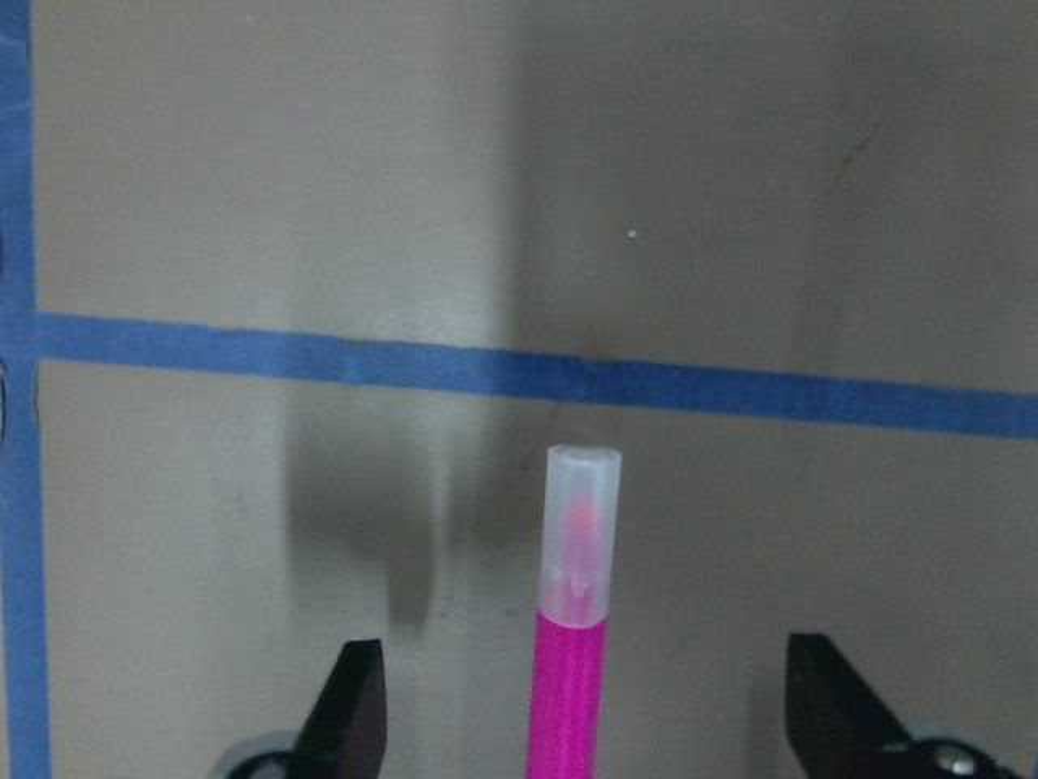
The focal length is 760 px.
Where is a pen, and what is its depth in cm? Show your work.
Pixel: (581, 487)
Edges: (538, 611), (605, 616)
Size in the image = √((605 - 538)² + (616 - 611)²) = 67 px
Physical size ≈ 1.5 cm
Depth = focal length · physical size / size in the image = 760 · 1.5 / 67 = 17.0 cm
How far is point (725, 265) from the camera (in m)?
0.158
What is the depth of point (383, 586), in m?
0.176
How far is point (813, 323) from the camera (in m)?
0.161
